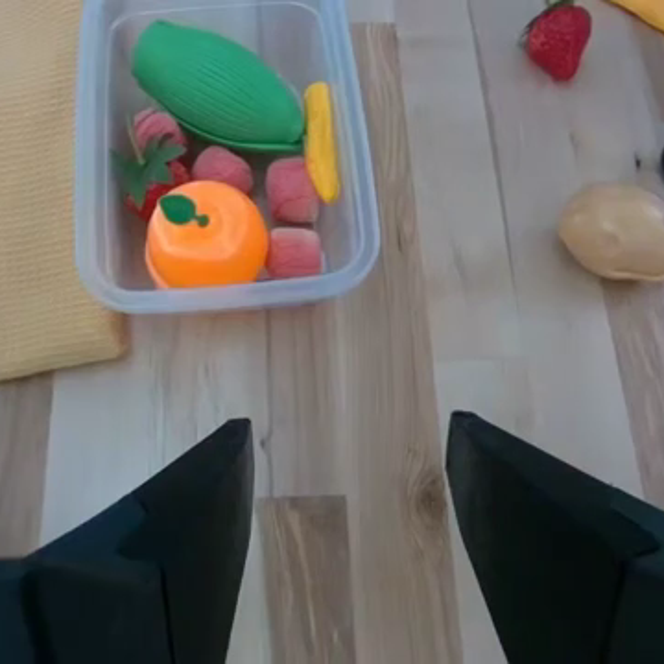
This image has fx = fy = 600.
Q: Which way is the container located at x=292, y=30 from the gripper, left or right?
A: left
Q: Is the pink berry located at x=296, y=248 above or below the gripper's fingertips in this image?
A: above
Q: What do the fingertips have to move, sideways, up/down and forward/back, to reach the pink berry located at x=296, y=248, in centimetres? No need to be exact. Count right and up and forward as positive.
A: -1, 0, 17
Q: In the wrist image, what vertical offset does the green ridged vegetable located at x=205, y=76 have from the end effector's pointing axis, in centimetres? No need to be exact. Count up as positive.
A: 8
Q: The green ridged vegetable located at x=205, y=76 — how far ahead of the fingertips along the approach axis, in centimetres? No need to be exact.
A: 20
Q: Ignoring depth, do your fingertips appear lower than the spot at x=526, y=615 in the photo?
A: no
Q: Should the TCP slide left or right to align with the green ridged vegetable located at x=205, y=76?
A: left
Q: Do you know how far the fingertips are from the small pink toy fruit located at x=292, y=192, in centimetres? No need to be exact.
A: 19
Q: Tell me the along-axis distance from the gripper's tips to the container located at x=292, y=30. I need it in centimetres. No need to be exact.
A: 28
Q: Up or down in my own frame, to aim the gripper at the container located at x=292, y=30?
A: up
